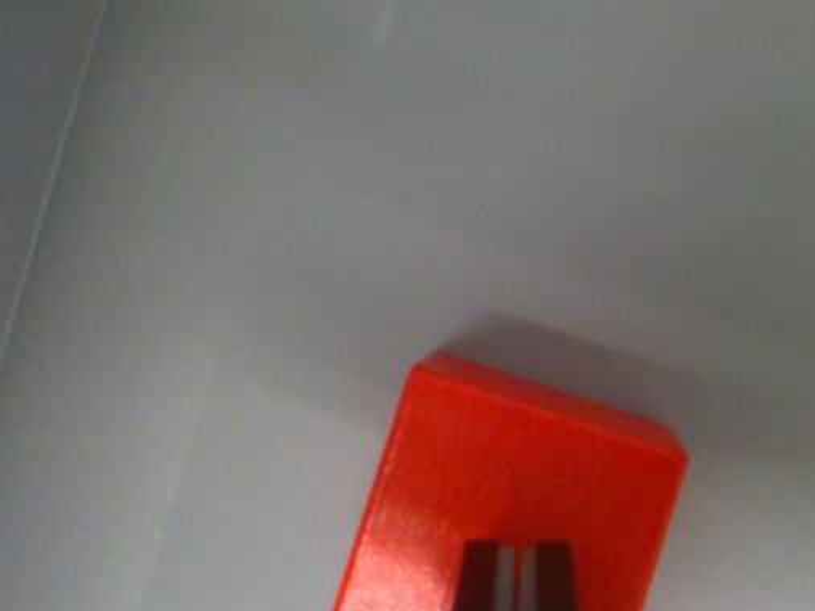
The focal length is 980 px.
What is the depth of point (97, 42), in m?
0.169
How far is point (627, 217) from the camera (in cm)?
16.5
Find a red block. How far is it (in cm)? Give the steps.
Position in the image: (499, 455)
Edge pixels: (375, 480), (655, 568)
Size in pixels = √((655 − 375)² + (568 − 480)²) = 294 px
True size ≈ 4.4 cm
Distance = focal length × true size / size in pixels = 980 × 4.4 / 294 = 14.7 cm
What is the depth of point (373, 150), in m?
0.167
